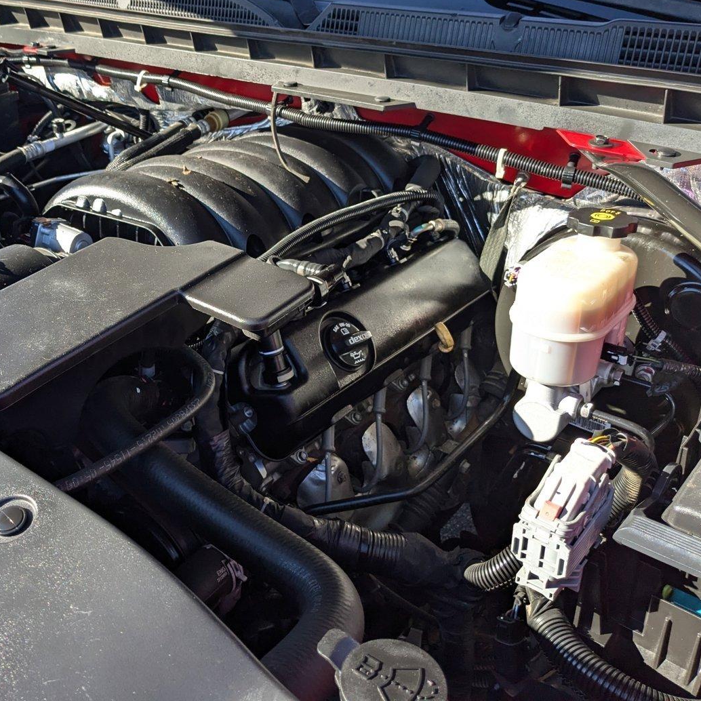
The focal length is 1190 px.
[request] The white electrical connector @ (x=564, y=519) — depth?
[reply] 94.7 cm
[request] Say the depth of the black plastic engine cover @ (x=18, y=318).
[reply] 101.3 cm
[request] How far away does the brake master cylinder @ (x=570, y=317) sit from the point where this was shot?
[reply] 103.5 cm
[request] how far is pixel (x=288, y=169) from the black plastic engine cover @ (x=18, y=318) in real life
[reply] 45.8 cm
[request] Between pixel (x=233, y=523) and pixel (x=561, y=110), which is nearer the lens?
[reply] pixel (x=233, y=523)
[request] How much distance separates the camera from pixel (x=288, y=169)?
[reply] 135.6 cm
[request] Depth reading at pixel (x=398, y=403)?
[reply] 133.1 cm
